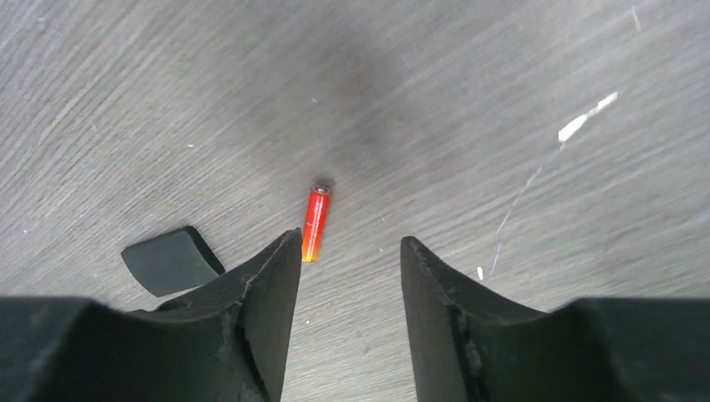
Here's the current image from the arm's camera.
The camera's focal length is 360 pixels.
Question: How far in the gripper's pointing direction does the small black cover at x=171, y=260 lie beyond the fingertips? I need it in cm. Round it. Format: JSON
Answer: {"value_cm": 3}

Question: Sideways move to line up with the small black cover at x=171, y=260, please. I need it in cm. Round it. Format: JSON Positive means right.
Answer: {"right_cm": -11}

